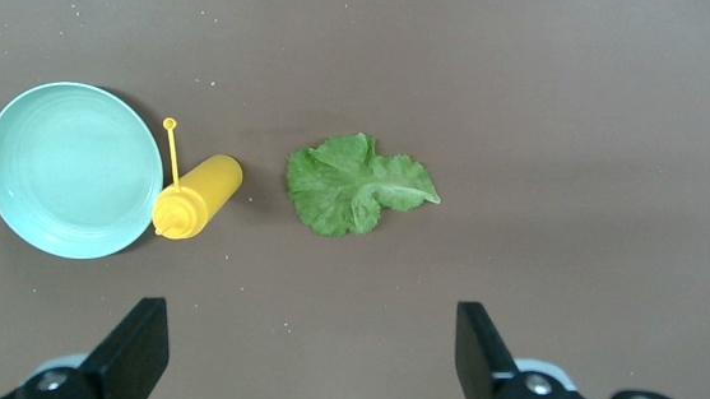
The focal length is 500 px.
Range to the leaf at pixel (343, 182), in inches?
Approximately 21.6 inches

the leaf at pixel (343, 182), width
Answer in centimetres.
Approximately 14.0 centimetres

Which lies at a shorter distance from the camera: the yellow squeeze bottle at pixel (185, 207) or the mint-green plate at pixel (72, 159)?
The yellow squeeze bottle

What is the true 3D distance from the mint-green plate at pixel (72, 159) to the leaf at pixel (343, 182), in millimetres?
Approximately 308 millimetres

